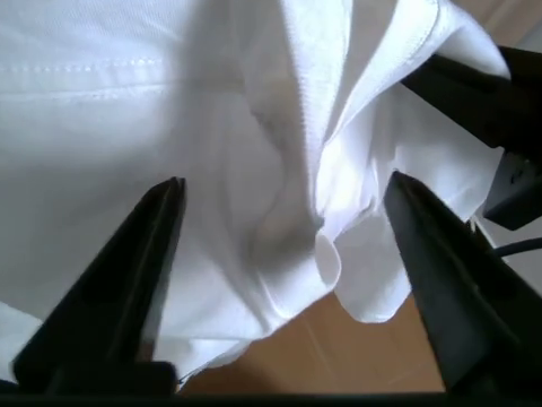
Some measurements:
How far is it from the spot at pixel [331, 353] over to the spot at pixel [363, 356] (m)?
0.114 m
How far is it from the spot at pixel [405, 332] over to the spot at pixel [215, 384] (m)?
0.705 m
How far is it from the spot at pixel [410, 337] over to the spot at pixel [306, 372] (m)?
0.412 m
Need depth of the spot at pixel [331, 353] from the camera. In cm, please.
127.7 cm
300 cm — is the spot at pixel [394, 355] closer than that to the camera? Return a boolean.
true
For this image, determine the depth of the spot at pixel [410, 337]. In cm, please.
134.8 cm
